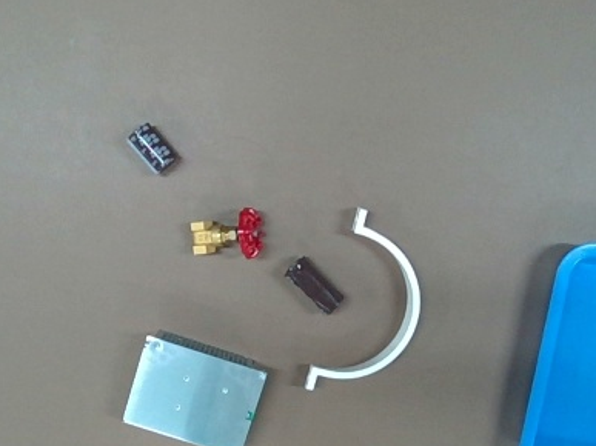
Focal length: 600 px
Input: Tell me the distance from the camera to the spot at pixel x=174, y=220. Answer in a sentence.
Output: The spot at pixel x=174, y=220 sits about 631 mm away.
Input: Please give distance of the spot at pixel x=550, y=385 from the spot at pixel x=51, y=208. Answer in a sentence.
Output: They're about 572 mm apart.
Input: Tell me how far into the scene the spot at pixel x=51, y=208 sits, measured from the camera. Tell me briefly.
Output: About 622 mm.
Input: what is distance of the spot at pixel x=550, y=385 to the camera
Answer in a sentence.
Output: The camera is 658 mm from the spot at pixel x=550, y=385.
